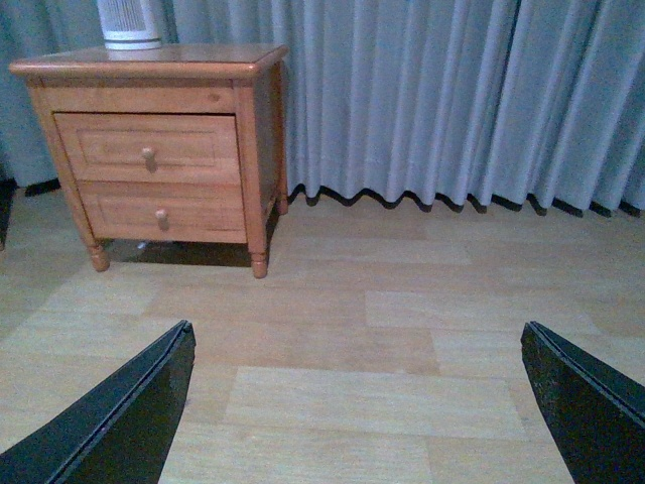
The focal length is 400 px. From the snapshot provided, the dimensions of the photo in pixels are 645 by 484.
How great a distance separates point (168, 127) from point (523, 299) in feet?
2.883

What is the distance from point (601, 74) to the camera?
110.3 cm

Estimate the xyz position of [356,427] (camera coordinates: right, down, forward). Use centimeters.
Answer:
(5.5, 29.8, 66.1)

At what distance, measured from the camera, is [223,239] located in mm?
938

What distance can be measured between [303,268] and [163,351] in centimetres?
97.3

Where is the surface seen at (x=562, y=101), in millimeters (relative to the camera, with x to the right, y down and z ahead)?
(705, -428, 1168)

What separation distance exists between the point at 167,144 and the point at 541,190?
1156mm

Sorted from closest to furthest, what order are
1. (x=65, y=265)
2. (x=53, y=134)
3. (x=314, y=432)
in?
(x=314, y=432) < (x=53, y=134) < (x=65, y=265)

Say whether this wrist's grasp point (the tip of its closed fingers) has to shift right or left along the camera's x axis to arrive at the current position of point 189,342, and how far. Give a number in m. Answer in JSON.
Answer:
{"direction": "left", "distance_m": 0.041}

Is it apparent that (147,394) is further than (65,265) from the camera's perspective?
No

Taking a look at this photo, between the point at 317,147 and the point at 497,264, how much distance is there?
2.141 feet

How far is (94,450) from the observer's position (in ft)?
0.210

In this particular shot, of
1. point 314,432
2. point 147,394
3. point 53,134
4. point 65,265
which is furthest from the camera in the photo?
point 65,265

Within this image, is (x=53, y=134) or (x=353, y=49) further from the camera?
(x=353, y=49)

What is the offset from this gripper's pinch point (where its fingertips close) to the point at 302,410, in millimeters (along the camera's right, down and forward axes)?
(-42, 259, 586)

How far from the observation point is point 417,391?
2.360ft

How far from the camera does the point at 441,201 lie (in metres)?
1.401

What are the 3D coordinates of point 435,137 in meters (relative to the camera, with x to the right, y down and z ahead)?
(0.349, -0.338, 1.238)

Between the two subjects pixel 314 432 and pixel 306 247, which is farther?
pixel 306 247

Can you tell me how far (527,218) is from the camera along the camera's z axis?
1.285 metres

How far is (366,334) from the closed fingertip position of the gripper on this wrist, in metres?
0.769

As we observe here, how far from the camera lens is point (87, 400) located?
0.072 m

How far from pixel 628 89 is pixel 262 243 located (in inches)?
41.82

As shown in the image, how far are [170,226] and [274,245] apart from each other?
31.7cm

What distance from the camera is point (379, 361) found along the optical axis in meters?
0.784

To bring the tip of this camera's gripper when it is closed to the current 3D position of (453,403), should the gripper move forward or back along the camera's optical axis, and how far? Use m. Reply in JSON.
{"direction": "forward", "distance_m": 0.597}

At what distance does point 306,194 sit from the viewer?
139.0 cm
